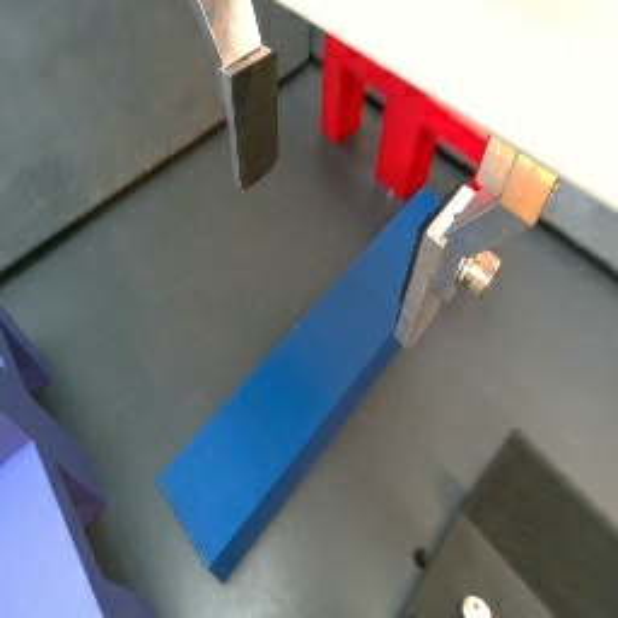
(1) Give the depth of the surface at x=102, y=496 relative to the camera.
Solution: 191 mm
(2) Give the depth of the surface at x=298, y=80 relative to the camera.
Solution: 361 mm
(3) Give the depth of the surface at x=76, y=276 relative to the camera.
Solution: 254 mm
